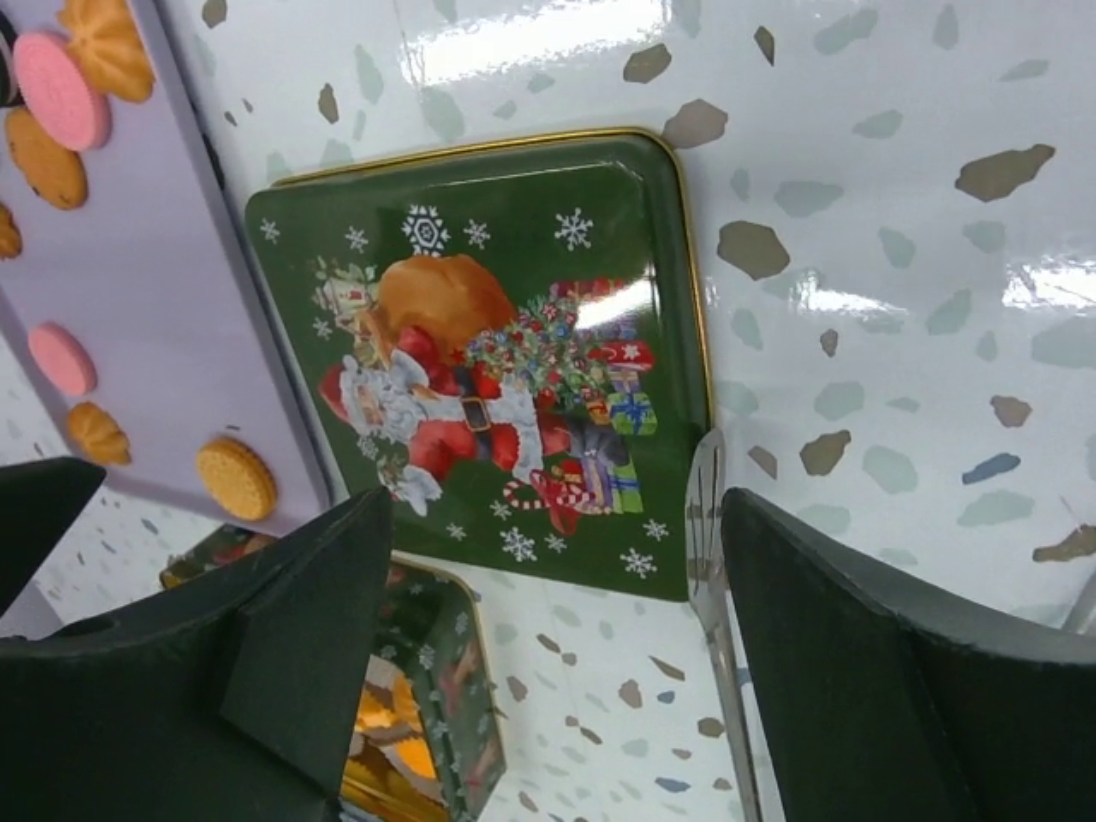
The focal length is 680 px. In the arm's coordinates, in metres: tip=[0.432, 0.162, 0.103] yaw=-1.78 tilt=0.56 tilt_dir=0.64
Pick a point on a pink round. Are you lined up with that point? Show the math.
Pink round: pixel (59, 351)
Spot straight below the gripper: (660, 372)
Error right in the image ≈ -0.353 m
Error up in the image ≈ -0.064 m, ignoring height (the point only appears above the landing spot because of the viewpoint)
Image right, in the arm's axes = (cos(yaw), sin(yaw)) = (cos(-1.78), sin(-1.78)) = (-0.208, -0.978)
Image up, in the arm's axes = (-sin(yaw), cos(yaw)) = (0.978, -0.208)
Move = error right * image right + error up * image up = -0.353 * (-0.208, -0.978) + (-0.064) * (0.978, -0.208) = (0.011, 0.359) m
Target = tip + move = (0.432, 0.162) + (0.011, 0.359) = (0.443, 0.521) m
Distance to move = sqrt(0.011^2 + 0.359^2) = 0.359 m
Lined up (within 0.02 m)? 0.359 >= 0.02, so no
